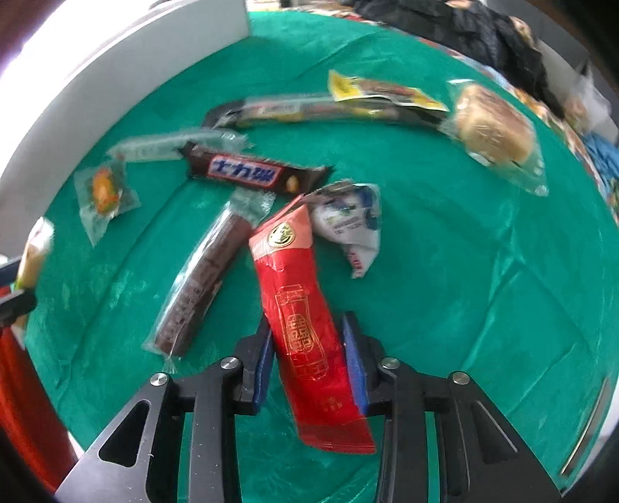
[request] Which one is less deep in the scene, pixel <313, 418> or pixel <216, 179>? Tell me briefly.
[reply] Pixel <313, 418> is nearer the lens.
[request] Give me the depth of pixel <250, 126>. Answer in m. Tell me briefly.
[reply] Maybe 0.169 meters.
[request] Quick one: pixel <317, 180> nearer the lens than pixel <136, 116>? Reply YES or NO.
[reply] YES.
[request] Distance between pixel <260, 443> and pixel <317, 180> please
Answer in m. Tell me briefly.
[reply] It's about 0.157 meters.
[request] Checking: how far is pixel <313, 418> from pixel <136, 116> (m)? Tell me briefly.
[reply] It's about 0.331 meters.
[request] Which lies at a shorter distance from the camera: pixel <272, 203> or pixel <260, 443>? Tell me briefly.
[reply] Pixel <260, 443> sits closer.
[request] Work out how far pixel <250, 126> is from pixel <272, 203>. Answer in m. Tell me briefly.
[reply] That's roughly 0.081 meters.
